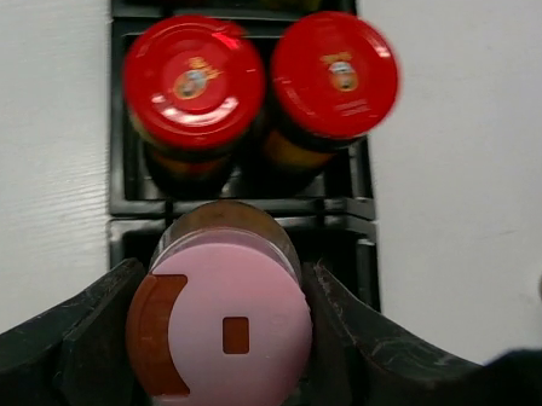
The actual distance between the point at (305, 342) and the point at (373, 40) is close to 17.9 cm.
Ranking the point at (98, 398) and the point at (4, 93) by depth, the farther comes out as the point at (4, 93).
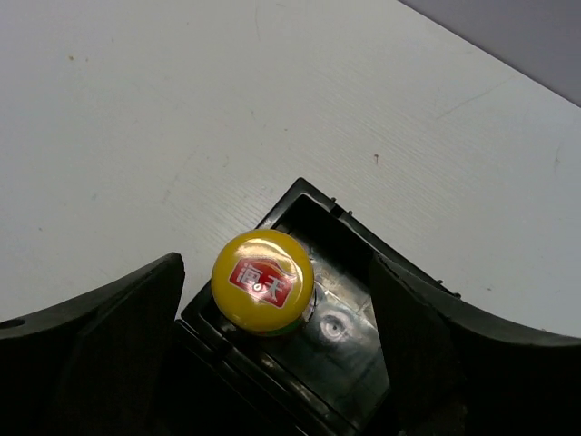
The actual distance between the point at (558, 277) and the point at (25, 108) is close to 51.3 cm.
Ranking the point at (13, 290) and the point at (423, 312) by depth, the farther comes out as the point at (13, 290).
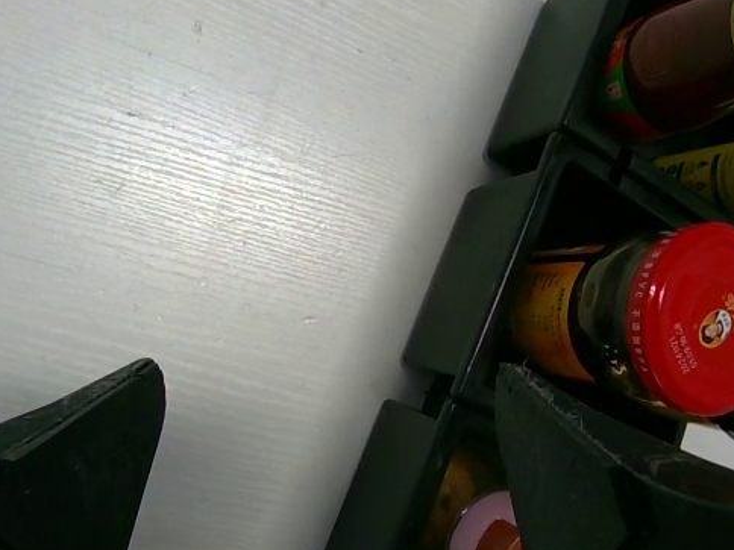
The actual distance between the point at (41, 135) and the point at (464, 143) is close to 20.3 cm.
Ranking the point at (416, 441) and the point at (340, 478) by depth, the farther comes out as the point at (340, 478).
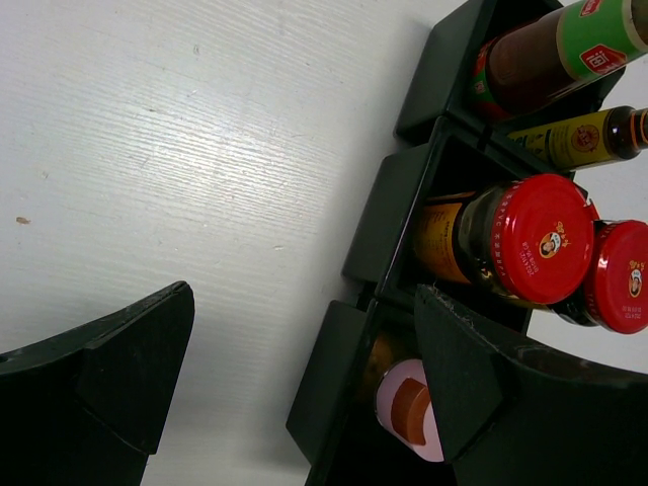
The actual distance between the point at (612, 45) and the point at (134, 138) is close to 26.4 cm.
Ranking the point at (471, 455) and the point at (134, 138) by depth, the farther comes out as the point at (134, 138).
